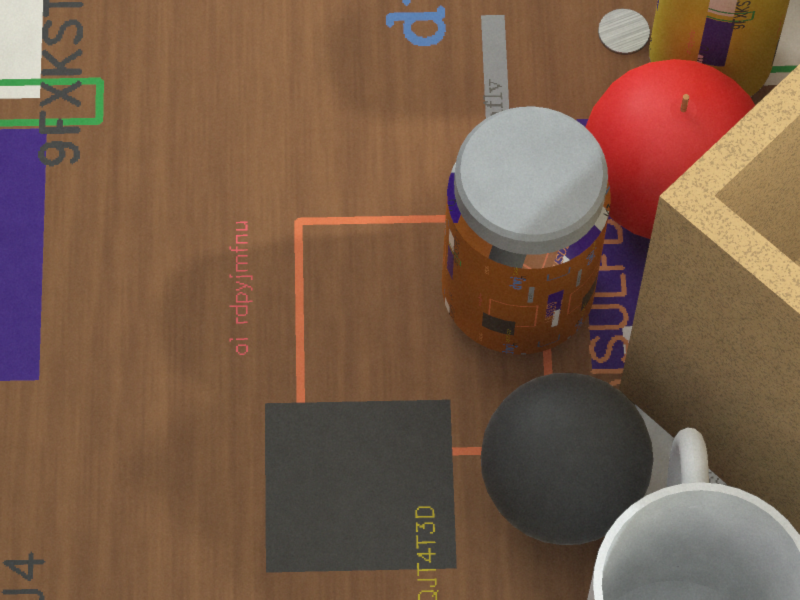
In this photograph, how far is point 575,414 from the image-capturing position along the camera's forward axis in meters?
1.05

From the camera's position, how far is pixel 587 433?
1.04 metres

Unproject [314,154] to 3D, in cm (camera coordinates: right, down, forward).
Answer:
(-3.6, -6.1, 116.9)

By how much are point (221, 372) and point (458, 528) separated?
0.12 metres

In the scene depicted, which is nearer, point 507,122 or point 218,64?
point 507,122

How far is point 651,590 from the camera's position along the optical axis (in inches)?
42.64

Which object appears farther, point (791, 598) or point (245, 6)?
point (245, 6)

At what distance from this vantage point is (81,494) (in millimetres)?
1102

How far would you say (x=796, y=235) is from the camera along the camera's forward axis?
1.11 m

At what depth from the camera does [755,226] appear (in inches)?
41.30

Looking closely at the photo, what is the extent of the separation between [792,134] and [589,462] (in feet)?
0.48

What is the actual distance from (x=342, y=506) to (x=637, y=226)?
16.4cm

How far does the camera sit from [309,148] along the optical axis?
46.06 inches

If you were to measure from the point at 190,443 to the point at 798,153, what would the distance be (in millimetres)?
271

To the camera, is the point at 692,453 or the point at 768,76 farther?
the point at 768,76

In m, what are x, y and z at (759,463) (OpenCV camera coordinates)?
(0.138, 0.063, 1.067)

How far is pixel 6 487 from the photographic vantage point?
3.617 ft
